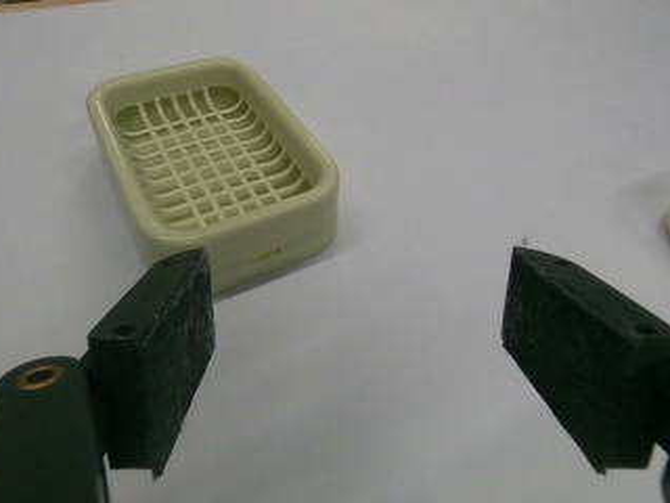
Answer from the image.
Tell me the distance between the empty soap dish seen at (214, 170) and the spot at (568, 202).
Answer: 180 mm.
What's the as-the-crow-flies distance from the spot at (417, 321) to the spot at (369, 195)?
Answer: 74 mm.
Please tell me the depth of the spot at (170, 348) as seen from the camera.
Answer: 75 mm.
closest to cam between the spot at (568, 202) and the empty soap dish seen at (214, 170)?
Answer: The empty soap dish seen at (214, 170).
